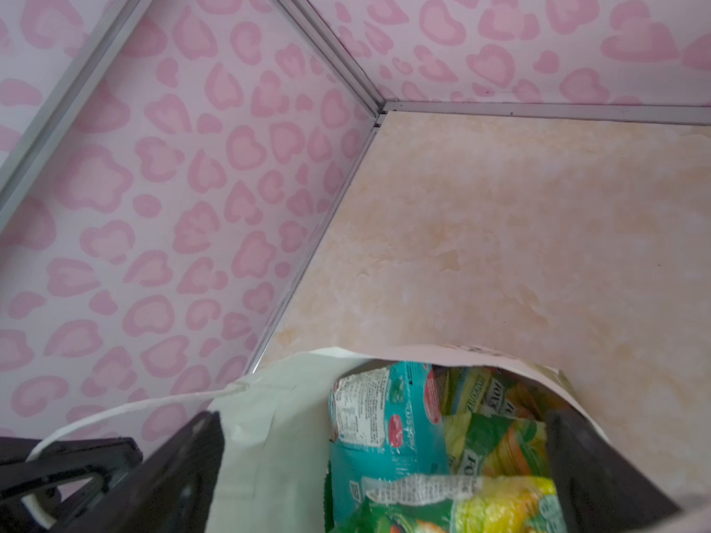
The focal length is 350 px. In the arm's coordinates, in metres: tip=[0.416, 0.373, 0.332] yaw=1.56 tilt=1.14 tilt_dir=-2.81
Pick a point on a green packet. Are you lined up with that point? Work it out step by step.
Green packet: pixel (424, 509)
Where the gripper would land if lowered vertically: (582, 452)
Error right in the image ≈ -0.039 m
Error up in the image ≈ -0.023 m
Image right, in the arm's axes = (cos(yaw), sin(yaw)) = (cos(1.56), sin(1.56)) = (0.011, 1.000)
Image up, in the arm's axes = (-sin(yaw), cos(yaw)) = (-1.000, 0.011)
Move = error right * image right + error up * image up = -0.039 * (0.011, 1.000) + (-0.023) * (-1.000, 0.011) = (0.023, -0.039) m
New position = tip + move = (0.416, 0.373) + (0.023, -0.039) = (0.439, 0.334) m
Distance to move = sqrt(0.023^2 + (-0.039)^2) = 0.045 m
Lined up (within 0.02 m)? 0.045 >= 0.02, so no
